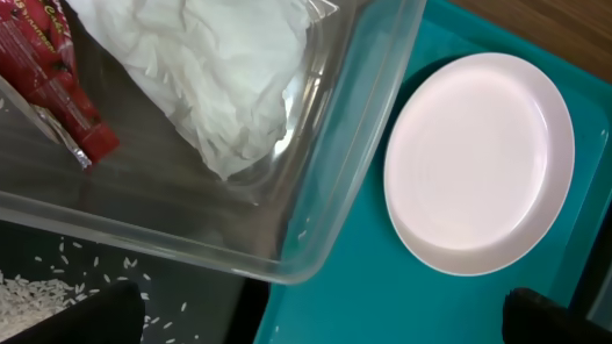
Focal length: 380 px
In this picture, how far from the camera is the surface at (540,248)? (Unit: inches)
I'd say 14.2 in.

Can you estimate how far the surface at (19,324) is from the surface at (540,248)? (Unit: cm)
Roughly 43.7 cm in a straight line.

